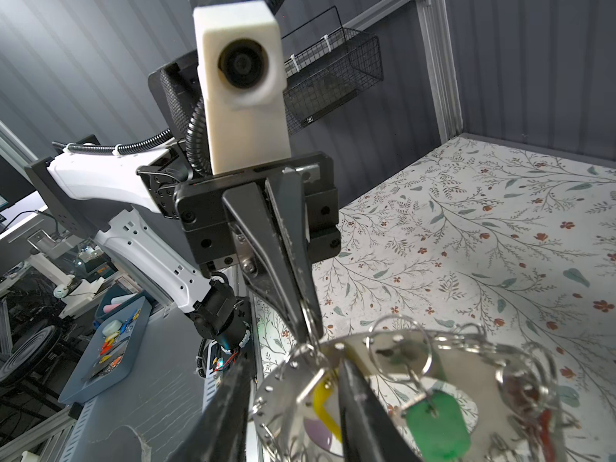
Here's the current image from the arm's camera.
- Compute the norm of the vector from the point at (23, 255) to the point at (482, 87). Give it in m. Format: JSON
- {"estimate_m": 1.355}
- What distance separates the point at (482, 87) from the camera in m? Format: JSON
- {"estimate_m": 0.675}
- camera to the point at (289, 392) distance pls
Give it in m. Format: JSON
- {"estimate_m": 0.108}
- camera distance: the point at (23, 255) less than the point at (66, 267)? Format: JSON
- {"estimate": true}
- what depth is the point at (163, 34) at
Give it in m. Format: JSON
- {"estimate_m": 0.544}
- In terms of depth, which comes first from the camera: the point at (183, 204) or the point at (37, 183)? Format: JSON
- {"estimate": "point at (183, 204)"}
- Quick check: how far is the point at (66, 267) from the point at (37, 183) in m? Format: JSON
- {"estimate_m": 1.016}
